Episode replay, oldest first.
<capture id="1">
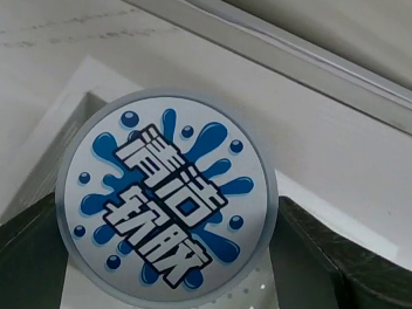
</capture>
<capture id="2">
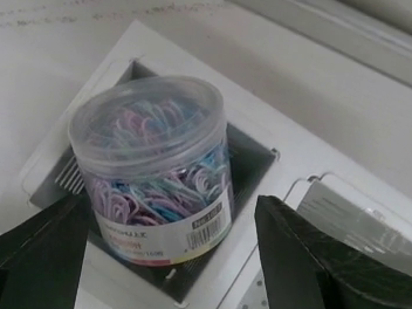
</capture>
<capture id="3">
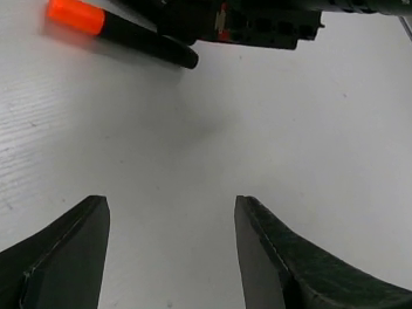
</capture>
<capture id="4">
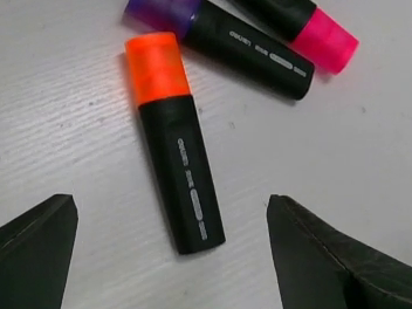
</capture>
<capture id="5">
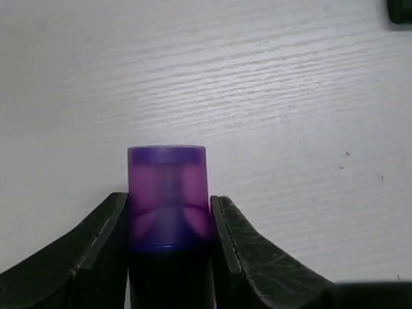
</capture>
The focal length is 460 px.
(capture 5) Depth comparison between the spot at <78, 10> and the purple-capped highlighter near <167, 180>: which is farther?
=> the spot at <78, 10>
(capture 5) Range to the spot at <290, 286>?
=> ~7.5 cm
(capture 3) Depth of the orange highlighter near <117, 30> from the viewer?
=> ~29.4 cm
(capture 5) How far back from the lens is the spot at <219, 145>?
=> ~19.9 cm
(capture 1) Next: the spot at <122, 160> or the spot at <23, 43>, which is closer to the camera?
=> the spot at <122, 160>
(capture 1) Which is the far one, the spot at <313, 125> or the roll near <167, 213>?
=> the spot at <313, 125>
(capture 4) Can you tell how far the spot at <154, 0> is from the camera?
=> ~22.0 cm
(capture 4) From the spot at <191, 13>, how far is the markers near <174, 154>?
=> ~7.1 cm
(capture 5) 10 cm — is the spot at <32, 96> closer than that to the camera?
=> no
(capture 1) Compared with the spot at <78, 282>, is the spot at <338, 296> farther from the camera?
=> no
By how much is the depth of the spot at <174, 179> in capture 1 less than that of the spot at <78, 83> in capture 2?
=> 19.6 cm
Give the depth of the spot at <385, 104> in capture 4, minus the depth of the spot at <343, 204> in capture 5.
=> 7.4 cm
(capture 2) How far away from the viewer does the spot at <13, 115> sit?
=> ~31.6 cm
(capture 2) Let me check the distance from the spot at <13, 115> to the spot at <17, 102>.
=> ~1.0 cm
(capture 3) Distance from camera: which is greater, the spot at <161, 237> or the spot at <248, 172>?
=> the spot at <248, 172>
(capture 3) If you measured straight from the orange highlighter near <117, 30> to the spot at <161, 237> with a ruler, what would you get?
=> ~13.5 cm
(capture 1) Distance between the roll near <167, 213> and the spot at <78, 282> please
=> ~22.5 cm
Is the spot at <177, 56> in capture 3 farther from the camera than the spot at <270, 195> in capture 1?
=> yes
